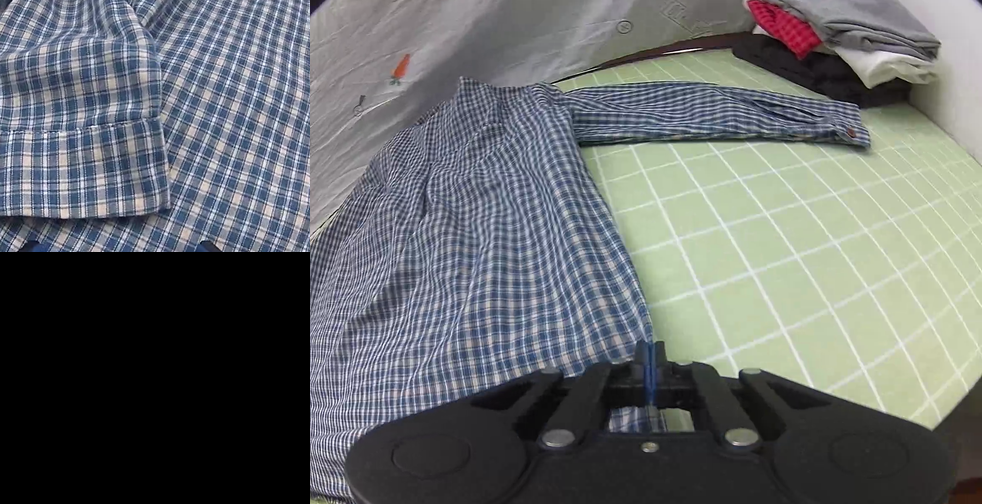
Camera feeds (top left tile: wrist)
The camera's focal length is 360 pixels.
Looking at this photo, what's the depth of the surface at [203, 220], in millimetres? Approx. 173 millimetres.
From where the camera stands, is the surface at [174, 61] or the surface at [204, 184] closer? The surface at [204, 184].
Please determine whether the surface at [248, 69] is closer to the camera than the surface at [28, 59]. (Y/N) N.
the depth at the surface at [254, 203], in millimetres? Approx. 180 millimetres.
Given 300 millimetres, is the surface at [20, 47] nearer the camera than that? (Y/N) Y.
What's the length of the vector from the surface at [248, 69] to the surface at [254, 203], in millimetres? Approx. 92 millimetres.
